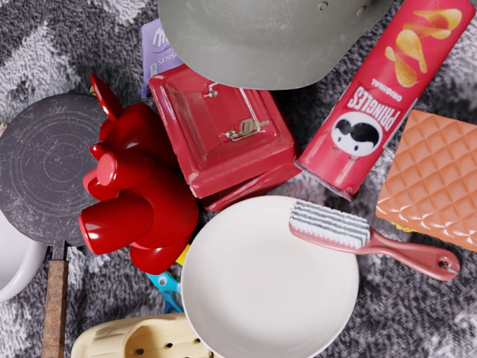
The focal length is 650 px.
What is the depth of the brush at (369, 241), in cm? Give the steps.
Edge pixels: (289, 216), (459, 266)
True size across the view ≈ 17.4 cm
Apparent size = √((459 − 289)² + (266 − 216)²) = 177 px
Depth = focal length × true size / apparent size = 650 × 17.4 / 177 = 63.9 cm
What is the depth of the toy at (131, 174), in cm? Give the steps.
Edge pixels: (92, 75), (158, 274)
True size across the view ≈ 23.7 cm
Apparent size = √((158 − 92)² + (274 − 75)²) = 210 px
Depth = focal length × true size / apparent size = 650 × 23.7 / 210 = 73.4 cm
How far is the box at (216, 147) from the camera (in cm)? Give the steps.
Edge pixels: (183, 64), (238, 201)
True size across the view ≈ 17.0 cm
Apparent size = √((238 − 183)² + (201 − 64)²) = 148 px
Depth = focal length × true size / apparent size = 650 × 17.0 / 148 = 74.7 cm
